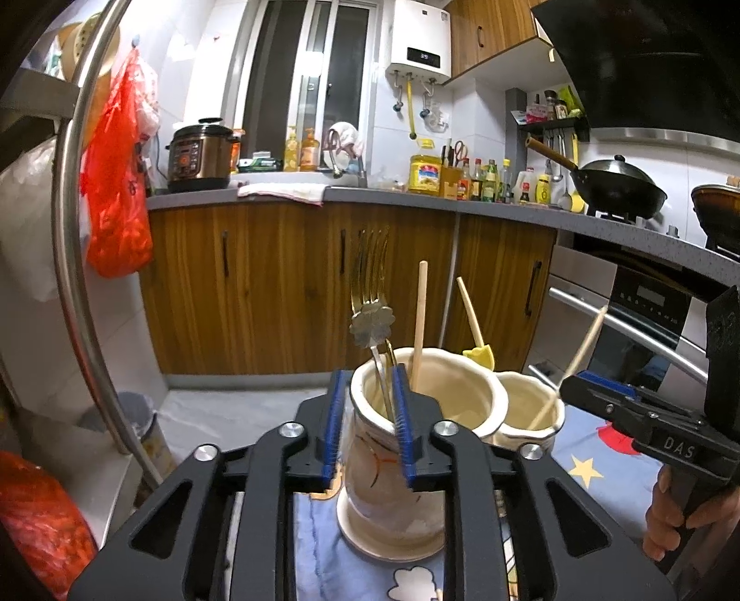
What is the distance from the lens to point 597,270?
474 mm

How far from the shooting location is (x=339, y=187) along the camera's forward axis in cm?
86.0

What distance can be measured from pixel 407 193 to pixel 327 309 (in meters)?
0.498

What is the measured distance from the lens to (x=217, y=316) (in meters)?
0.922

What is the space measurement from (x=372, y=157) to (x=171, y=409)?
153.5cm

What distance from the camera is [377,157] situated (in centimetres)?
137.8

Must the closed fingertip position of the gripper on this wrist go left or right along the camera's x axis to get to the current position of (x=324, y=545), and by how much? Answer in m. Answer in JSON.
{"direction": "left", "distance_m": 0.035}

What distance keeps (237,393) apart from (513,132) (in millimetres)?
1862

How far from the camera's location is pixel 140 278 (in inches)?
30.86

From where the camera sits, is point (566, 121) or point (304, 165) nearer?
point (566, 121)

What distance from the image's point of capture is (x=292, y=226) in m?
0.887

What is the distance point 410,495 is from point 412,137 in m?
1.630

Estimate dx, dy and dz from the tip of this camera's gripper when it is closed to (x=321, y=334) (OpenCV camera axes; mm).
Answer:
(-186, 74, 928)

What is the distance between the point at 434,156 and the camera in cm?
131.1

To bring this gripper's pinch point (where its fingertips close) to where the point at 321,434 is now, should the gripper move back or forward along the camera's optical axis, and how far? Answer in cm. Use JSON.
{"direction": "back", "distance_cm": 5.1}

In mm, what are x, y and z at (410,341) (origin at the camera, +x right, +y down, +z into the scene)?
(164, 147, 1173)

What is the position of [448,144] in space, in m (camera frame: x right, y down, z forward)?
(0.412, -0.852, 1.297)

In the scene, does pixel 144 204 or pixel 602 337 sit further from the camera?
pixel 144 204

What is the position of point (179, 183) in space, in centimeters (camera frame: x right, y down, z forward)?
(-69.6, -44.4, 79.4)

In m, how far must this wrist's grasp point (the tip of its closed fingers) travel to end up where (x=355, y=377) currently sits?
0.020

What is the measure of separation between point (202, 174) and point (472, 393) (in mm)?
1083

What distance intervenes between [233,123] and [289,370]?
137.3 cm

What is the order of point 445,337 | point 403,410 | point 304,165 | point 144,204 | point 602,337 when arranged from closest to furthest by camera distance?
point 403,410 → point 602,337 → point 144,204 → point 445,337 → point 304,165

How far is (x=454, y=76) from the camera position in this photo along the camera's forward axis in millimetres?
1130

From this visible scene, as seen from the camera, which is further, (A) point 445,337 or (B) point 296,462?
(A) point 445,337

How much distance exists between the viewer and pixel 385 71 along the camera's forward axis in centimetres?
117.9

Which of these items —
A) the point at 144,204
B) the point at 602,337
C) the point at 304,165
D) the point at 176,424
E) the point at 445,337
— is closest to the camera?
the point at 602,337
